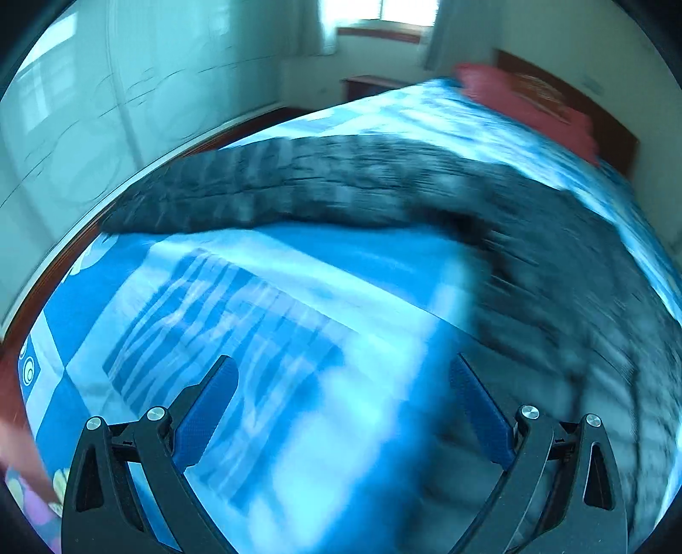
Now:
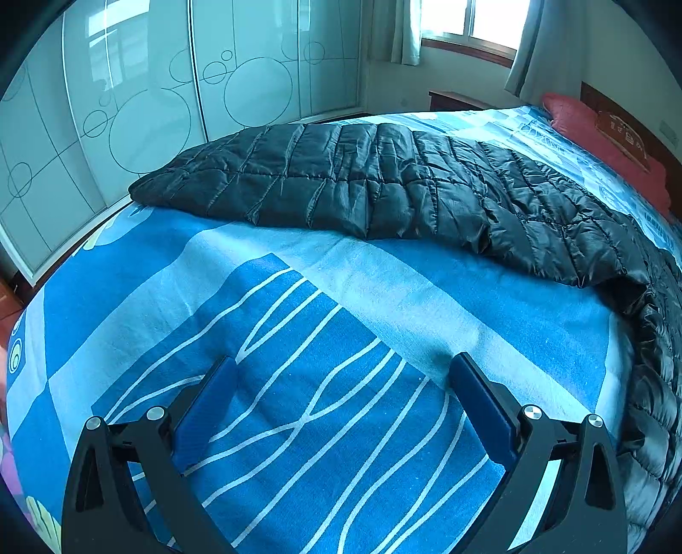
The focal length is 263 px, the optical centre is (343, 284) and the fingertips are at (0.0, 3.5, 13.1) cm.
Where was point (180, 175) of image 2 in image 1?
[133, 208]
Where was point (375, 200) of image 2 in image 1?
[259, 201]
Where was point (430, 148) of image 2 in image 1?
[305, 153]
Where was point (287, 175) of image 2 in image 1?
[202, 196]
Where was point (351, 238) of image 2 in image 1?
[243, 229]
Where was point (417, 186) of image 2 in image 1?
[283, 186]
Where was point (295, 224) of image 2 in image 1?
[210, 227]
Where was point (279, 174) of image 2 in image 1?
[198, 196]
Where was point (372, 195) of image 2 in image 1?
[258, 198]
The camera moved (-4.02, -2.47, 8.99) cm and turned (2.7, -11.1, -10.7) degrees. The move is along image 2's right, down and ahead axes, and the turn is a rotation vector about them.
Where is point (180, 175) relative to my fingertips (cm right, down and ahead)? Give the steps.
In image 1: (133, 208)
Lens distortion: too large to triangulate
Estimated depth ≈ 17.1 cm
Right of the camera ≈ -13.3 cm
Down from the camera ≈ -9.0 cm
From the fingertips = (right, down, depth) - fingertips = (-13.3, -9.0, 17.1) - (0.0, 3.5, 13.1) = (-13.3, -12.5, 4.0) cm
Would the fingertips close on that exact spot? no
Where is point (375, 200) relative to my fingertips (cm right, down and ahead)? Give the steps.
In image 1: (259, 201)
Lens distortion: too large to triangulate
Estimated depth ≈ 15.1 cm
Right of the camera ≈ 2.0 cm
Down from the camera ≈ -5.0 cm
From the fingertips = (right, down, depth) - fingertips = (2.0, -5.0, 15.1) - (0.0, 3.5, 13.1) = (2.0, -8.5, 2.0) cm
Would the fingertips close on that exact spot? no
